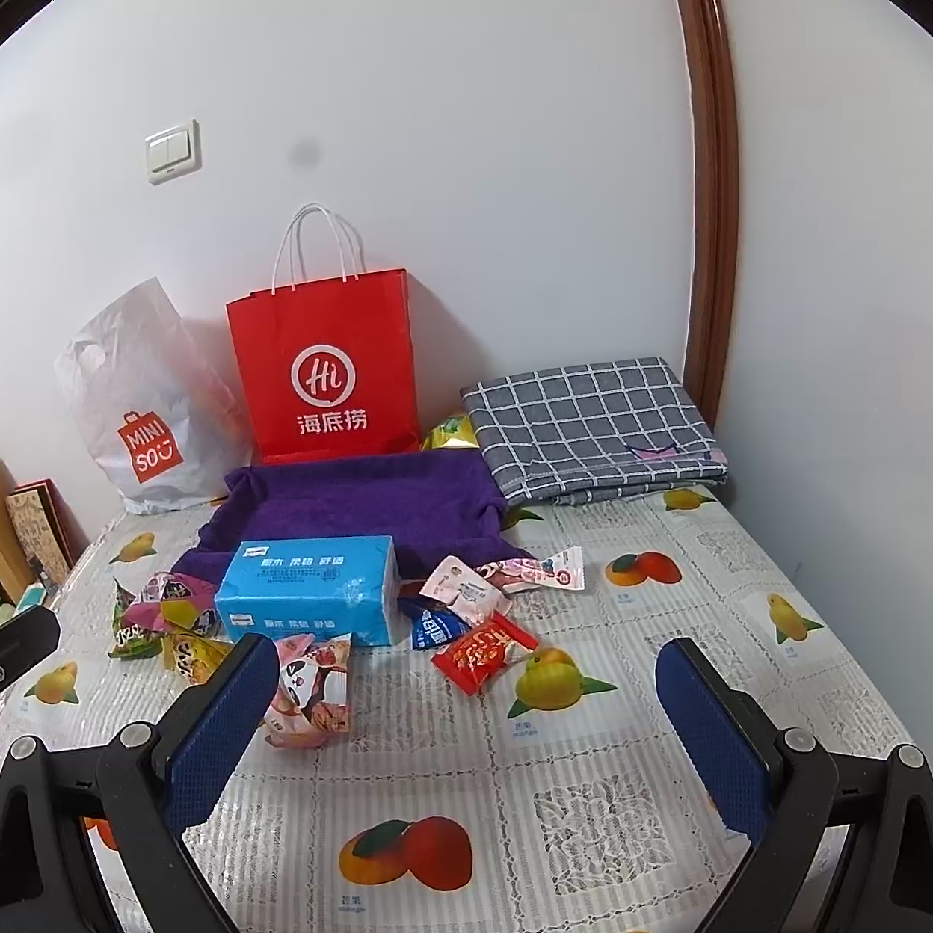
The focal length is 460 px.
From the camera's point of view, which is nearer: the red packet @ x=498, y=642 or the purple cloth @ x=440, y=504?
red packet

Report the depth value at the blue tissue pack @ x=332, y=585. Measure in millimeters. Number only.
360

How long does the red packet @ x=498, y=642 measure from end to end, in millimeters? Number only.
69

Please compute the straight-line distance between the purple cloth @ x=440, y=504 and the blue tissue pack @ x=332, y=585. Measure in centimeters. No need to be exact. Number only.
22

